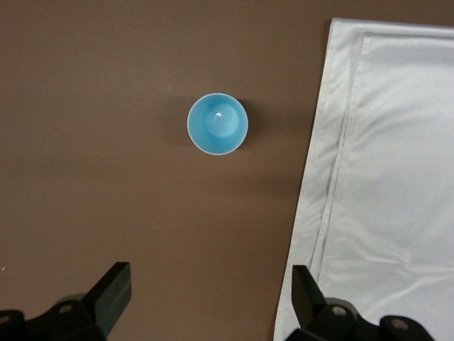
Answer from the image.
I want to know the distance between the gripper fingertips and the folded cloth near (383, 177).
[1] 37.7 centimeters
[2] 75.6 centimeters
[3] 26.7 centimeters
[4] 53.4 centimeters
[1]
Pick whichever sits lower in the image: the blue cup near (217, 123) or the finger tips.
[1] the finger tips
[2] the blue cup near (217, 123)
[1]
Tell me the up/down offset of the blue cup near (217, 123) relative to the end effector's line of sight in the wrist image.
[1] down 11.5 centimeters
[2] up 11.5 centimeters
[2]
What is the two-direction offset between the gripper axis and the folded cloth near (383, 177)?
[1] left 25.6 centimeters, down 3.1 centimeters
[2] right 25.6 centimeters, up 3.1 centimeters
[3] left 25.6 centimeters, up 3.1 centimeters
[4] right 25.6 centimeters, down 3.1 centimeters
[2]
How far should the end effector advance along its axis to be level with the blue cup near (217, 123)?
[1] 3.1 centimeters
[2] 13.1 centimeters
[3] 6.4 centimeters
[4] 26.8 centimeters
[4]
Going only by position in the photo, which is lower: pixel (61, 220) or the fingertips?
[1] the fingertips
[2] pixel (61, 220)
[1]
